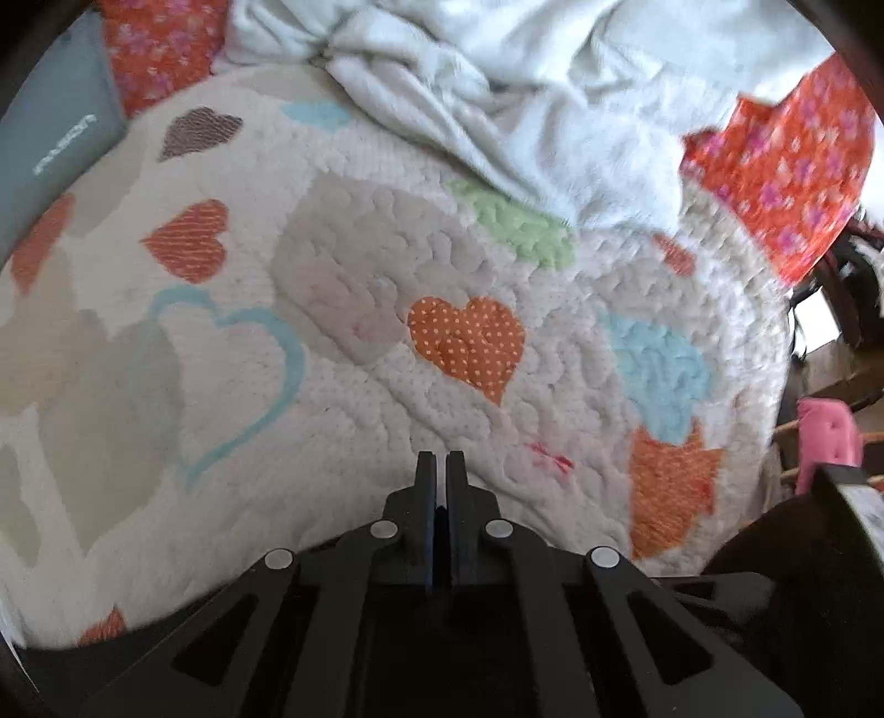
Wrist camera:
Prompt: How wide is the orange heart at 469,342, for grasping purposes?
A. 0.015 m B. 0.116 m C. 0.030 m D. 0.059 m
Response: D.

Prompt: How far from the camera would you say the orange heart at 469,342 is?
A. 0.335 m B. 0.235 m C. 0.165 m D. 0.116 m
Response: C.

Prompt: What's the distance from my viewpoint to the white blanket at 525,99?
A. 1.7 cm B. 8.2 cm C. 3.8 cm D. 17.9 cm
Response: D.

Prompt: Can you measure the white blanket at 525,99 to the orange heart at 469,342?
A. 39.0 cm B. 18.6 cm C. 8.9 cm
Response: B.

